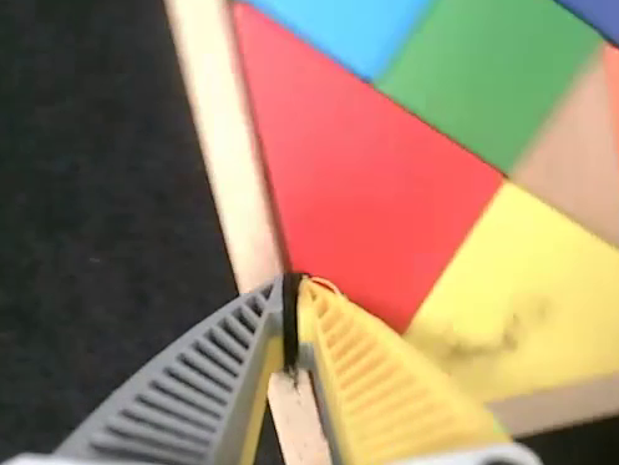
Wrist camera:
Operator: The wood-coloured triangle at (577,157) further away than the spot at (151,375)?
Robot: yep
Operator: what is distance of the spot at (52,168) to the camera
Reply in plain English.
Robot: From the look of it, the spot at (52,168) is 12.5 centimeters from the camera.
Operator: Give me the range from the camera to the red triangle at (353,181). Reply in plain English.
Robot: From where the picture was taken, the red triangle at (353,181) is about 12.2 centimeters away.
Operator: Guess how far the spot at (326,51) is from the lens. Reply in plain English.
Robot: In this image, the depth of the spot at (326,51) is roughly 11.8 centimeters.
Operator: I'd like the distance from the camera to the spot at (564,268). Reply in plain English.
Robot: The depth of the spot at (564,268) is 12.6 centimeters.
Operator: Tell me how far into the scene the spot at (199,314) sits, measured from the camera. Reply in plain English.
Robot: From the viewpoint of this photo, the spot at (199,314) is 13.1 centimeters away.
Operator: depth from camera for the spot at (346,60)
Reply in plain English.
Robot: Looking through the camera, the spot at (346,60) is about 11.8 centimeters away.
